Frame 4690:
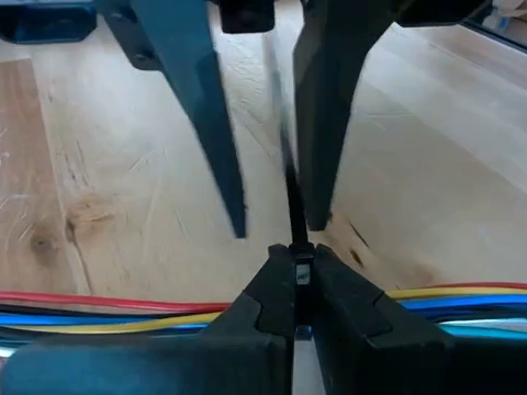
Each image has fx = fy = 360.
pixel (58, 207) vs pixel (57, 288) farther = pixel (58, 207)
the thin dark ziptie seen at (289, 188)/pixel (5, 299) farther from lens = the thin dark ziptie seen at (289, 188)
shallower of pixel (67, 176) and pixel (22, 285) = pixel (22, 285)
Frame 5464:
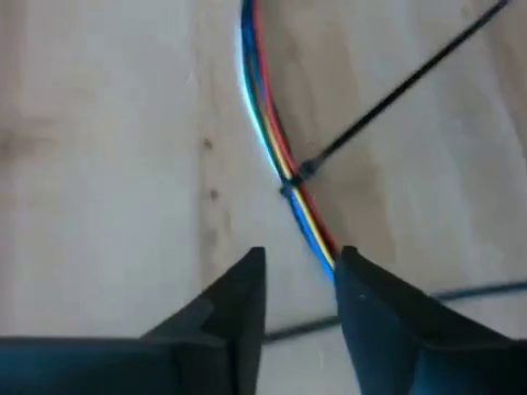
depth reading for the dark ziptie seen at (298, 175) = 17.2 cm
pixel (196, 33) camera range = 19.5 cm
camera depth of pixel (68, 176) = 16.5 cm
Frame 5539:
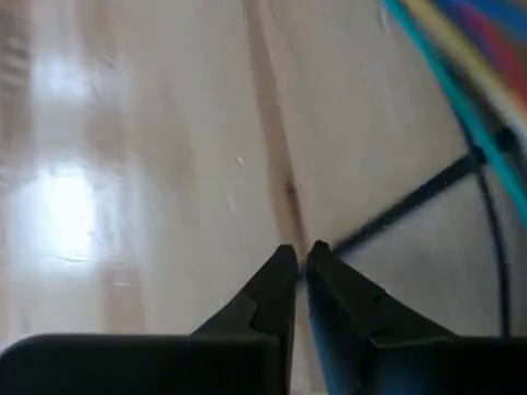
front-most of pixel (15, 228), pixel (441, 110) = pixel (441, 110)
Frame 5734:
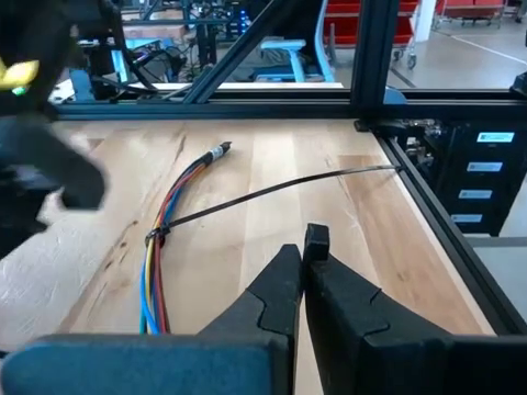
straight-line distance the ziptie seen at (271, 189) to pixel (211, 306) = 13.6 cm
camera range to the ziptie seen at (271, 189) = 31.6 cm
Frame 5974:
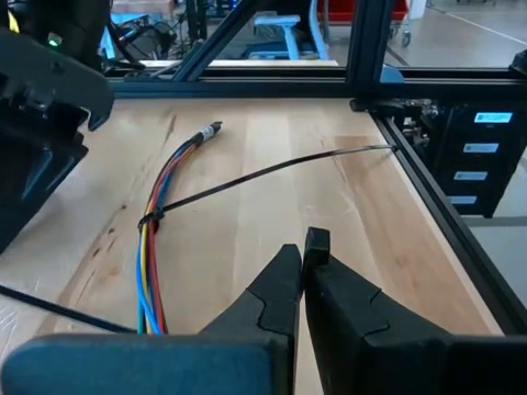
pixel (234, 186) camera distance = 28.9 cm
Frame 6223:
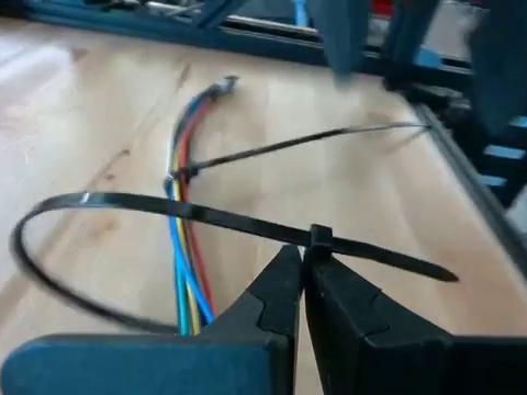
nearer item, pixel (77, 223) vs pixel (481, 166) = pixel (77, 223)
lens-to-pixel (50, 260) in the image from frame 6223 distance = 15.1 cm
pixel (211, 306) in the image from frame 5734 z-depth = 20.6 cm
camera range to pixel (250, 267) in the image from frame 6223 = 16.5 cm
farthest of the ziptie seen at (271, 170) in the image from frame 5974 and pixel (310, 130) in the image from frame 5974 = pixel (310, 130) in the image from frame 5974
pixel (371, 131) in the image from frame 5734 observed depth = 43.3 cm
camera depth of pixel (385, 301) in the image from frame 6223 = 6.9 cm
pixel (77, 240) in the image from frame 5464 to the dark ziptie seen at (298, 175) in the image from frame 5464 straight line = 10.5 cm
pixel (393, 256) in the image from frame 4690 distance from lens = 12.7 cm
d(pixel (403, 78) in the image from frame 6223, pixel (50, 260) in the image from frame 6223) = 39.1 cm
